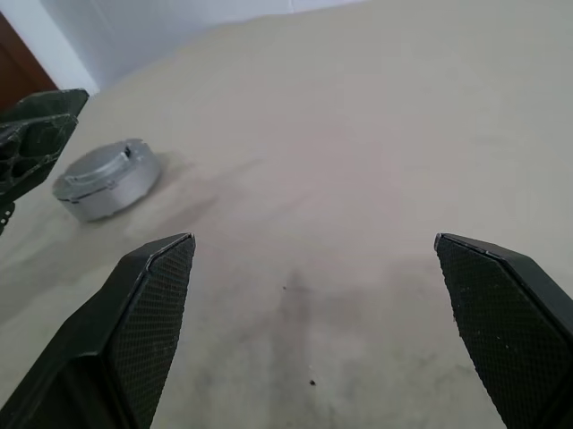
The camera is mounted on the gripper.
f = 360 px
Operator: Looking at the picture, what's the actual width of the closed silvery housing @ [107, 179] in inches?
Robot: 3.1
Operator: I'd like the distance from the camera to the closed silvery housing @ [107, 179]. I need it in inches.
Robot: 10.4
